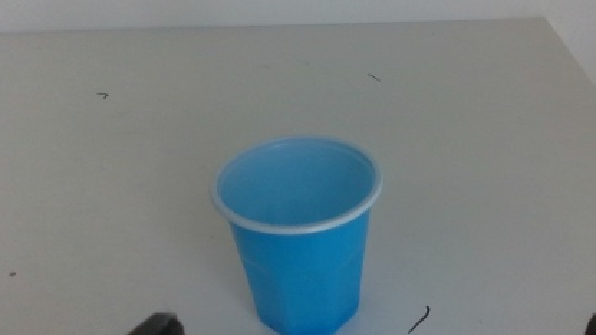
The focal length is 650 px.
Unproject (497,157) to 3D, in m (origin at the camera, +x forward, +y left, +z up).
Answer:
(0.421, -0.132, 0.007)

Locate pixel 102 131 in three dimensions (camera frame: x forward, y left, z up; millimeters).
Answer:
(478, 138, 25)

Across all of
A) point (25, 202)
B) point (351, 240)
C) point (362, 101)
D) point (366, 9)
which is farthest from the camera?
point (366, 9)

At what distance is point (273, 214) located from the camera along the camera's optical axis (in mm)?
322

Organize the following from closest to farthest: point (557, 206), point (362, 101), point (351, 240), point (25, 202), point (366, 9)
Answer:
point (351, 240), point (557, 206), point (25, 202), point (362, 101), point (366, 9)

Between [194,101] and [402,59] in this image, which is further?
[402,59]

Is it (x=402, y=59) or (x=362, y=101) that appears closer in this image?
(x=362, y=101)

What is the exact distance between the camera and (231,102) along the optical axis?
50.3 cm

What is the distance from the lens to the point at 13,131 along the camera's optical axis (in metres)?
0.485

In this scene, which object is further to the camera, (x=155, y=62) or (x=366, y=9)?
(x=366, y=9)

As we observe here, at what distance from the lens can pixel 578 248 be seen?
344mm

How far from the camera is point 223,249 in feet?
1.192

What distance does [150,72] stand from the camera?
553mm

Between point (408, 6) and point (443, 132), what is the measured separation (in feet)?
0.754

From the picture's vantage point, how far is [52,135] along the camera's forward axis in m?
0.476

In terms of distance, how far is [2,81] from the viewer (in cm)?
55.4

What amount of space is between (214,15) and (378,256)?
376mm

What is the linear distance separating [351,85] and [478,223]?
0.624 feet

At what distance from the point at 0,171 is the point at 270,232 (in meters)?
0.262

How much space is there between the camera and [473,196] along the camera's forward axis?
388 mm

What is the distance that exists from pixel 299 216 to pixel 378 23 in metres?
0.345

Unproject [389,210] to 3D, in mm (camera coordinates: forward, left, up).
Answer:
(382, -54, -26)

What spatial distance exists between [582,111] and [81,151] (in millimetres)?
356
